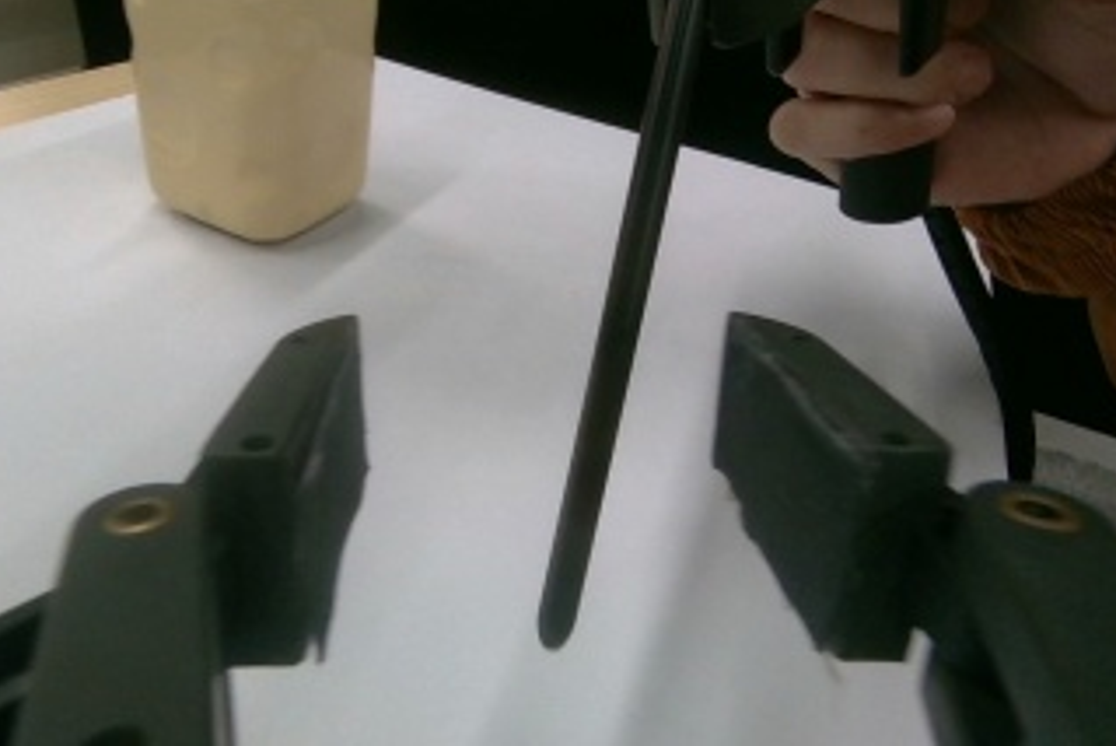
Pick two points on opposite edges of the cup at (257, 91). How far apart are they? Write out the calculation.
Actual size ~ 9.6 cm
Edge pixels: (138, 91), (369, 91)
Apparent size = 369 - 138 = 231 px
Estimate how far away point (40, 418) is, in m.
0.237
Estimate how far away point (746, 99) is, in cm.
70.2
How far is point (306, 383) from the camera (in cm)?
8.5
